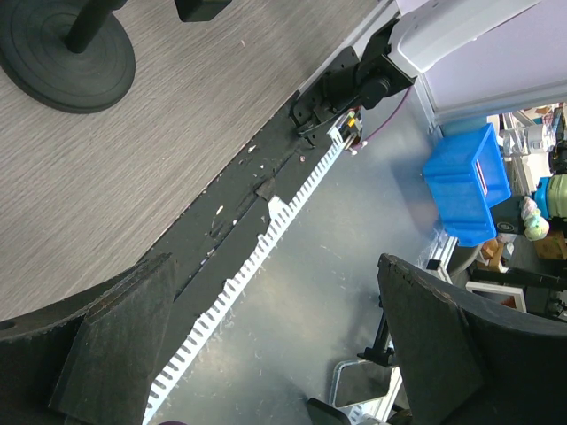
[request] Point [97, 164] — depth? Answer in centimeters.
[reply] 33.6
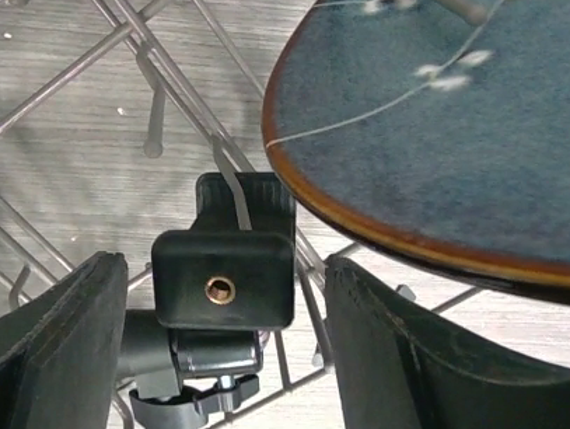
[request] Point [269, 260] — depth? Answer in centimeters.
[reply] 13.4
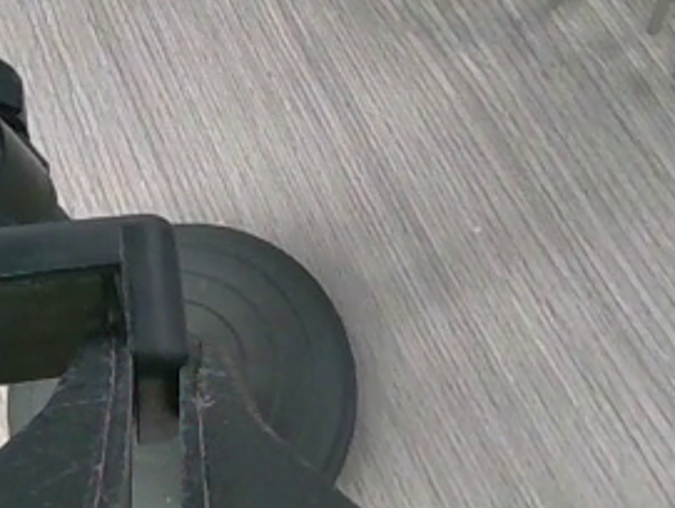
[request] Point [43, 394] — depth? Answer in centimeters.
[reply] 30.2
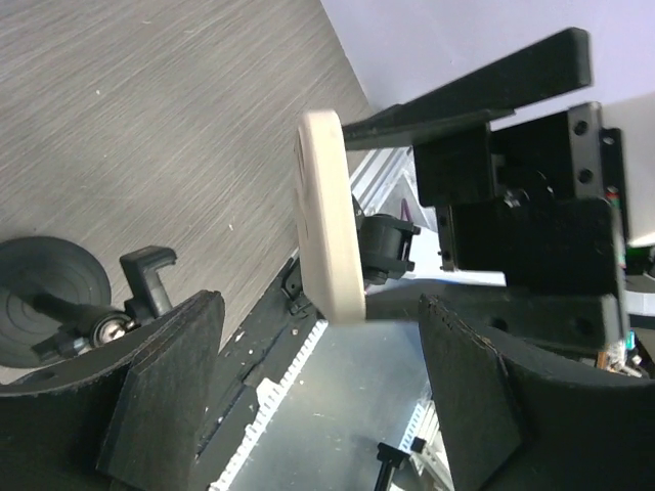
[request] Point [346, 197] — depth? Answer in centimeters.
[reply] 12.5
